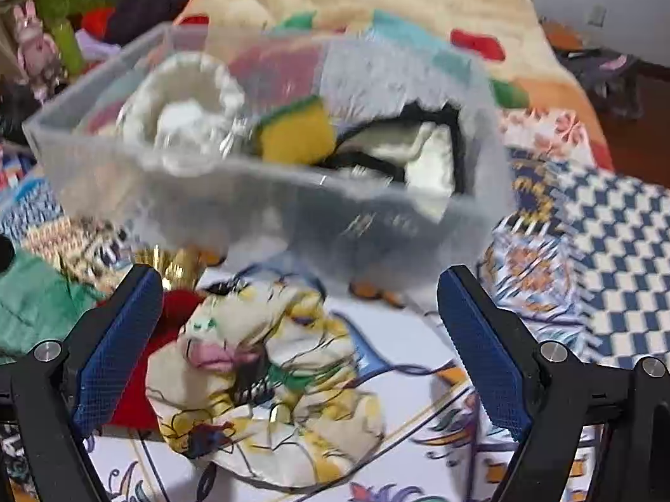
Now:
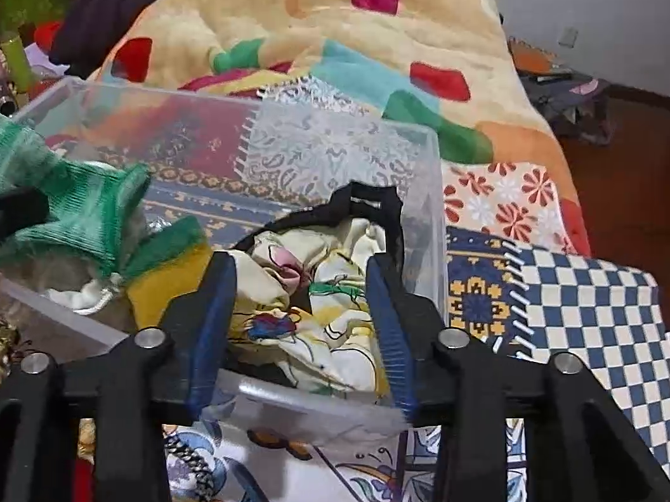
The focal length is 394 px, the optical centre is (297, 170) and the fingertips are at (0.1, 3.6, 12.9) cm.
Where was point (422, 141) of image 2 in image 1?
[468, 78]
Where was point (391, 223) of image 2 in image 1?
[453, 123]
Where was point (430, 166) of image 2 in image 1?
[477, 94]
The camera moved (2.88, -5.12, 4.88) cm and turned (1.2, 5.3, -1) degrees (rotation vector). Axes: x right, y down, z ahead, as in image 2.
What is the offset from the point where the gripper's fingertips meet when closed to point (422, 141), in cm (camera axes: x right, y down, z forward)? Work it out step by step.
Same point in image 1: (468, 78)
Lens distortion: too large to triangulate
Depth ≈ 21.2 cm
Right of the camera ≈ 6.9 cm
Down from the camera ≈ -1.7 cm
Offset = (right, down, depth) − fingertips = (6.9, -1.7, 21.2) − (0.1, 3.6, 12.9) = (6.8, -5.3, 8.3) cm
Would the fingertips close on that exact spot? no
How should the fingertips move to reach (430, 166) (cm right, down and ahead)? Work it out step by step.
Same point in image 1: (477, 94)
Lens distortion: too large to triangulate
Depth ≈ 18.9 cm
Right of the camera ≈ 6.6 cm
Down from the camera ≈ -0.2 cm
Offset = (right, down, depth) − fingertips = (6.6, -0.2, 18.9) − (0.1, 3.6, 12.9) = (6.5, -3.8, 6.0) cm
Would the fingertips close on that exact spot? no
